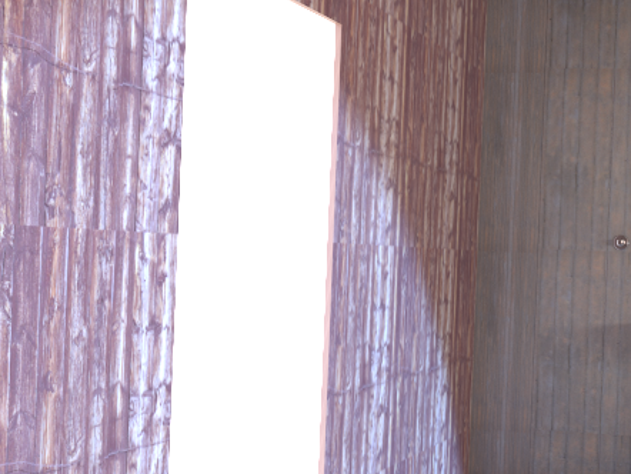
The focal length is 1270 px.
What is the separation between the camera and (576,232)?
6.84 metres

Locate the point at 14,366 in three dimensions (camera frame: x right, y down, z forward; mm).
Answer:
(-702, 306, 3100)

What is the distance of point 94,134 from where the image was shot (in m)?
3.39

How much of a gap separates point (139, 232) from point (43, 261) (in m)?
0.46

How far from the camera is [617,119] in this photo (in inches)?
267

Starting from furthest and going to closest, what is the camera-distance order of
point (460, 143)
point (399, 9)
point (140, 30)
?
point (460, 143)
point (399, 9)
point (140, 30)

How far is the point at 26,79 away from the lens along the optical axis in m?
3.11

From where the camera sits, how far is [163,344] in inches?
148

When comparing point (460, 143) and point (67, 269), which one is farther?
point (460, 143)

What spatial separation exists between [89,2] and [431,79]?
301cm

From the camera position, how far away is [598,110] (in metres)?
6.82

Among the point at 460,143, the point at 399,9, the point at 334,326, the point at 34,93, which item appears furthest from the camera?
the point at 460,143

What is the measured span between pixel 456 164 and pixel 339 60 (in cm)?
174

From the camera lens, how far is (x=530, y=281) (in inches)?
273

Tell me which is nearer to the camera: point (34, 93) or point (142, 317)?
point (34, 93)

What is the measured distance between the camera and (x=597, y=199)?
681 cm

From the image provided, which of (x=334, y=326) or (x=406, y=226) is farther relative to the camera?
(x=406, y=226)

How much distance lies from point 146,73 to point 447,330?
3268 mm

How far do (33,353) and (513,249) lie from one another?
13.8ft

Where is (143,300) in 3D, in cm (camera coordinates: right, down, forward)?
(-48, 18, 364)

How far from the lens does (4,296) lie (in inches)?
120

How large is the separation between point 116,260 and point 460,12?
3.53 meters

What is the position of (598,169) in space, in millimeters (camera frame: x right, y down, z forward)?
(1546, -373, 6805)
